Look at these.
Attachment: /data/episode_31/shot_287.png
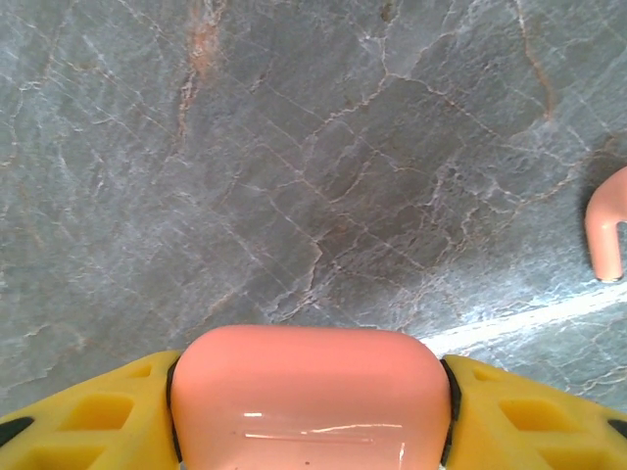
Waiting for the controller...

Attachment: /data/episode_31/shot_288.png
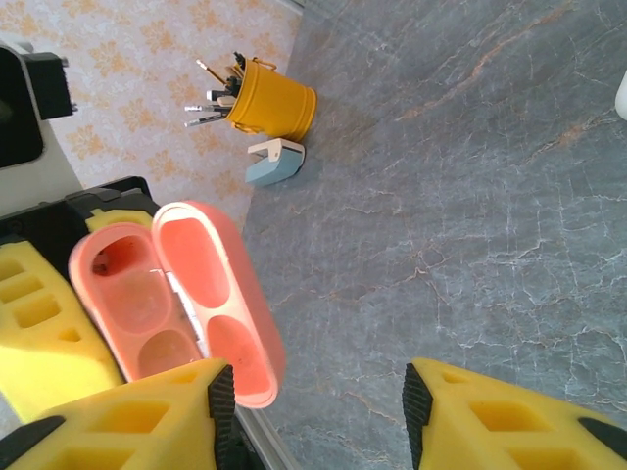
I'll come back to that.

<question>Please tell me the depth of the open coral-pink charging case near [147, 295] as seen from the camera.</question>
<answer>0.114 m</answer>
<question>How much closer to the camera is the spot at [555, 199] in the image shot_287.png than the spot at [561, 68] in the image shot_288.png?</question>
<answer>0.159 m</answer>
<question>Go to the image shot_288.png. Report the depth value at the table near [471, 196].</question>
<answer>0.302 m</answer>
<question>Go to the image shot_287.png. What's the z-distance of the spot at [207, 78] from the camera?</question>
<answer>0.123 m</answer>
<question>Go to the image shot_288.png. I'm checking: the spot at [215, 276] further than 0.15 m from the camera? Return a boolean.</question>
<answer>false</answer>
